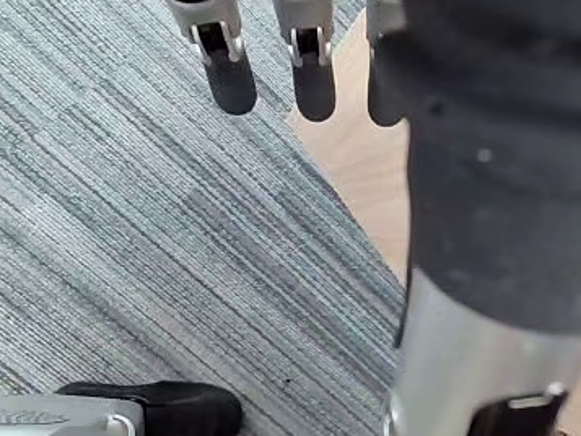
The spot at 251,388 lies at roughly 58.6 centimetres from the camera.
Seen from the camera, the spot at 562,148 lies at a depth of 4.1 centimetres.
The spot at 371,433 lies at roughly 61.1 centimetres from the camera.
